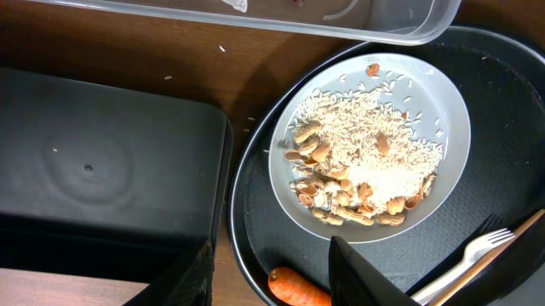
Give me the in-plane correction for aiming the gripper at the plate at pixel (x=422, y=84). Roughly is fine. Answer in a sentence.
Answer: Move the gripper 132mm right and 20mm up.
How far must I translate sideways so my jaws align with the shallow black tray at pixel (x=495, y=68)? Roughly is fine. Tell me briefly.
Answer: 203mm right, more or less.
From the tips of the fingers, how far is it to the carrot at pixel (x=290, y=287)? Roughly is fine. Tell me briefly.
Answer: Around 230mm to the carrot at pixel (x=290, y=287).
remaining gripper advance to the plate at pixel (x=422, y=84)? Roughly is fine. Answer in a sentence.
Answer: The plate at pixel (x=422, y=84) is 175mm ahead.
tcp to the shallow black tray at pixel (x=495, y=68) along the approach axis, how far
Roughly is fine. Tell me briefly.
Answer: Estimated 188mm.
